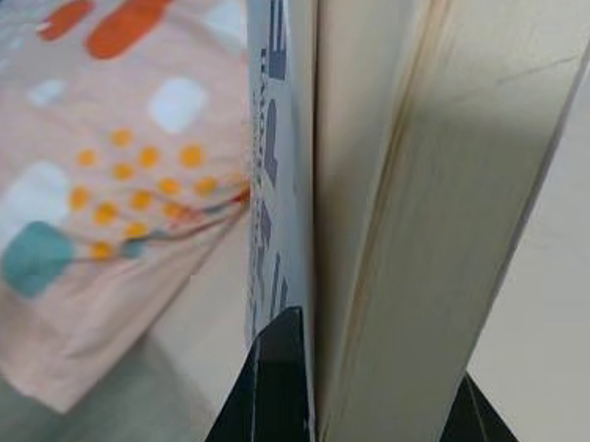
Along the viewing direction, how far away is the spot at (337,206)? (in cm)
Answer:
The camera is 7.0 cm from the spot at (337,206).
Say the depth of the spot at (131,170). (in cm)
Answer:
The depth is 43.0 cm.
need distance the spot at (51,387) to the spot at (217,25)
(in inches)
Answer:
Straight line: 10.8 in.
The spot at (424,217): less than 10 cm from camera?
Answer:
Yes
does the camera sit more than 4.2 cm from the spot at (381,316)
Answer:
Yes
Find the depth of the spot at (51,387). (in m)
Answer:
0.426 m.
